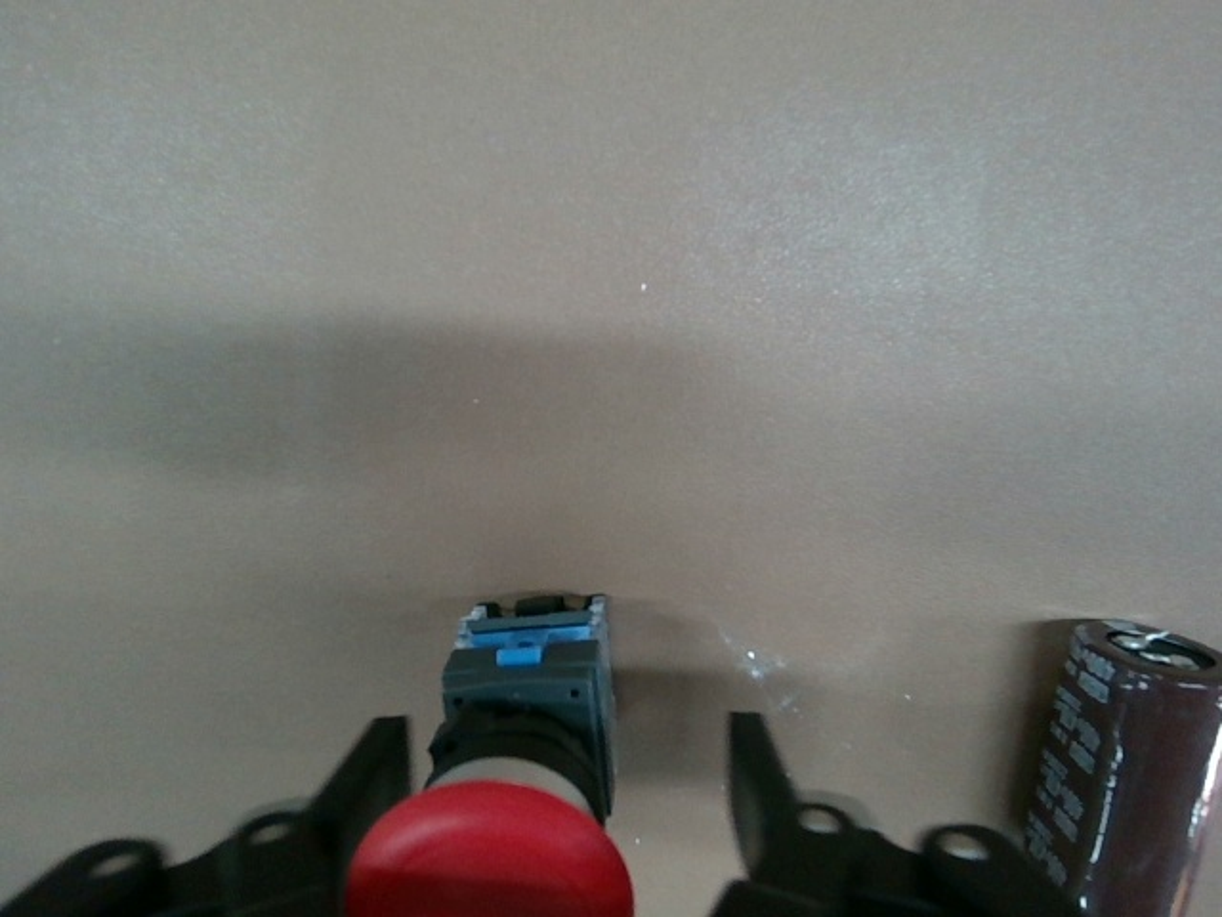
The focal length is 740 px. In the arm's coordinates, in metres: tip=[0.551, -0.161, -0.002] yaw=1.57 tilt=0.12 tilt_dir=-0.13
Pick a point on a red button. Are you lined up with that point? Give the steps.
Red button: at (489, 856)
Where the gripper would land: (572, 728)
Error right in the image ≈ -0.005 m
Error up in the image ≈ 0.026 m (as if seen from straight overhead; perspective puts the point's pixel below the landing spot)
Image right, in the arm's axes = (cos(yaw), sin(yaw)) = (cos(1.57), sin(1.57)) = (0.001, 1.000)
Image up, in the arm's axes = (-sin(yaw), cos(yaw)) = (-1.000, 0.001)
Move = error right · image right + error up · image up = -0.005 · (0.001, 1.000) + 0.026 · (-1.000, 0.001) = (-0.026, -0.005) m
Goal = tip + move = (0.551, -0.161) + (-0.026, -0.005) = (0.525, -0.166) m
Distance to move = √((-0.026)² + (-0.005)²) = 0.026 m
Lined up (within 0.02 m)? 0.026 ≥ 0.02, so no
